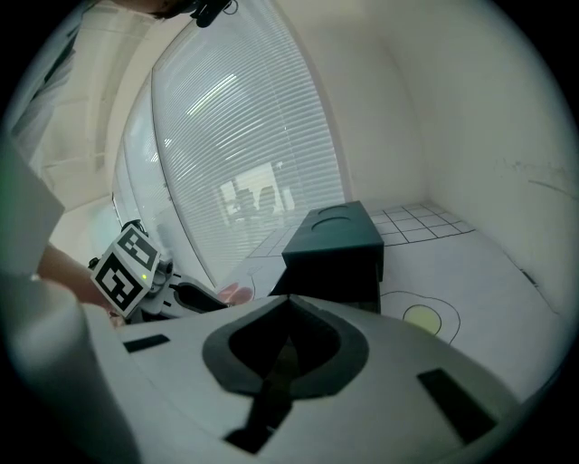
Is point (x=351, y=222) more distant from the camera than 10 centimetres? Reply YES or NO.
YES.

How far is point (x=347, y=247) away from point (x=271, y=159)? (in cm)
46.0 centimetres.

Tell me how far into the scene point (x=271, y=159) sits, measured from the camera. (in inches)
19.4 inches.

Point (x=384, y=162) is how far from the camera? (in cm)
35.1 centimetres.

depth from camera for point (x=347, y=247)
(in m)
0.172 metres.

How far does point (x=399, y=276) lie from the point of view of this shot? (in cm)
16.9 centimetres.

